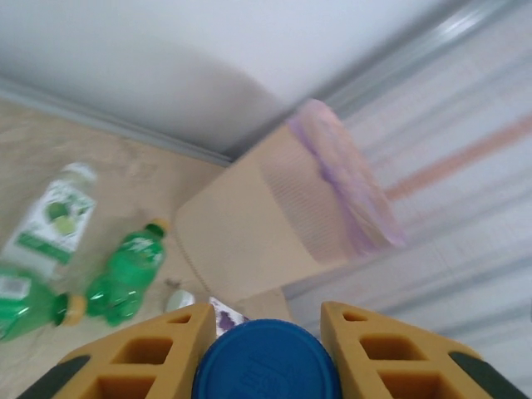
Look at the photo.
- If the image were flipped top to bottom before planning, on which side, right or left, would the green bottle at <115, 294> appear?
A) right
B) left
- B)
- If columns are counted from the image's right edge, is the blue cap at <263, 359>'s column number minus the green bottle at <115, 294>'s positive or negative?
A) negative
B) positive
- A)
- Reading the photo row by row from the top, which of the white cap at <81, 168> or the blue cap at <263, 359> would you reach first?
A) the blue cap
B) the white cap
- B)
- Is it false or true that the white cap at <81, 168> lies on the side of the blue cap at <263, 359> opposite the right?
A) true
B) false
- A)
- If the photo is revealed on screen with a downward wipe, which of the blue cap at <263, 359> or the white cap at <81, 168> shows up first?
A) the blue cap
B) the white cap
- B)
